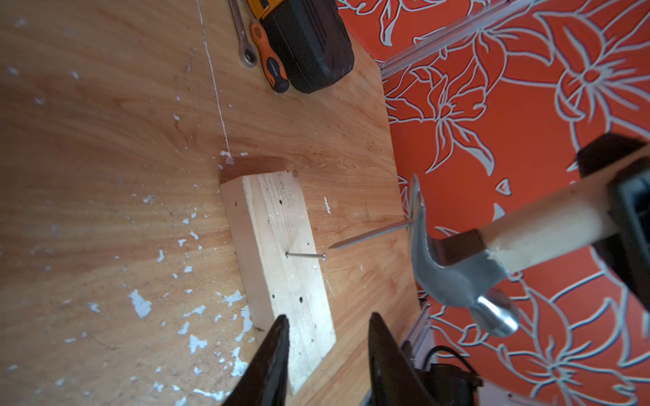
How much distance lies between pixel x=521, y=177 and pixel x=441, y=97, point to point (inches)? About 12 in.
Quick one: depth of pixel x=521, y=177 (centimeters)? About 59 cm.
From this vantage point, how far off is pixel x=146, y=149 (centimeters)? About 19 cm.
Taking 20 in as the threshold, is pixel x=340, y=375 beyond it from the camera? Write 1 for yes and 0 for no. 0
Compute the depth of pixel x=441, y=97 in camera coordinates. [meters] About 0.70 m.
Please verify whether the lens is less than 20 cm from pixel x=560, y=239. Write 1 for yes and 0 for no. 1
